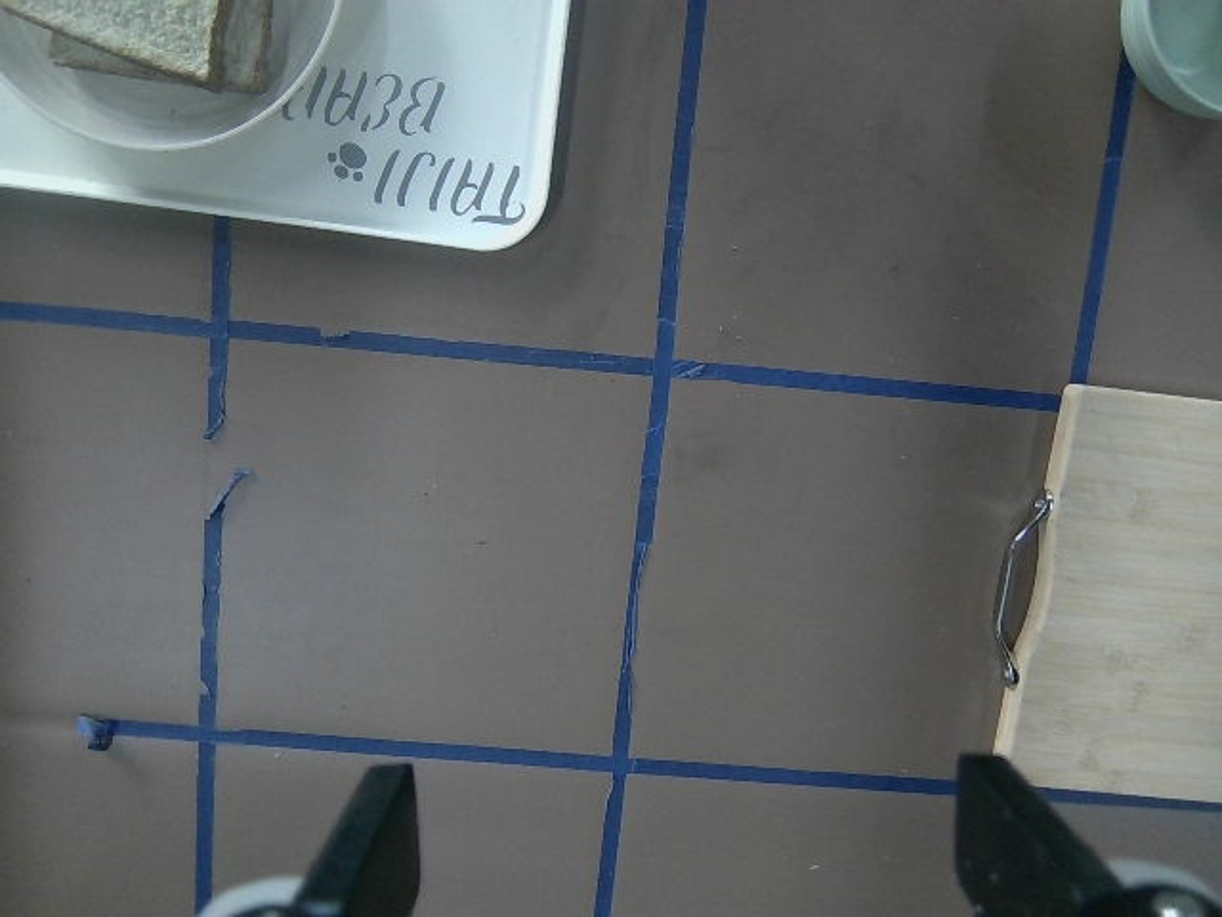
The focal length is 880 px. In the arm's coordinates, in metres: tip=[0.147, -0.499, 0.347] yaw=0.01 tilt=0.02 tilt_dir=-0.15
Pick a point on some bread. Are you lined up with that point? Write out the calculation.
Bread: at (172, 37)
Spot straight below the gripper: (624, 501)
Gap right in the image ≈ -0.217 m
Gap up in the image ≈ 0.241 m
Image right, in the arm's axes = (cos(yaw), sin(yaw)) = (cos(0.01), sin(0.01)) = (1.000, 0.010)
Image up, in the arm's axes = (-sin(yaw), cos(yaw)) = (-0.010, 1.000)
Move = gap right × image right + gap up × image up = -0.217 × (1.000, 0.010) + 0.241 × (-0.010, 1.000) = (-0.219, 0.239) m
Goal = tip + move = (0.147, -0.499) + (-0.219, 0.239) = (-0.072, -0.260) m
Length of the move = √((-0.219)² + 0.239²) = 0.324 m
Lined up (within 0.02 m)? 0.324 ≥ 0.02, so no
